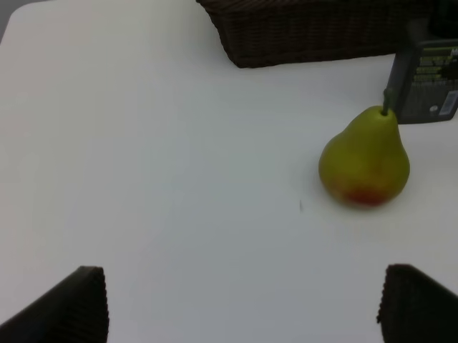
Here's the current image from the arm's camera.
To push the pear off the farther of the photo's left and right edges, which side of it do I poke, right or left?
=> right
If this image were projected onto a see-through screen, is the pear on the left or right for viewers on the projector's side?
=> right
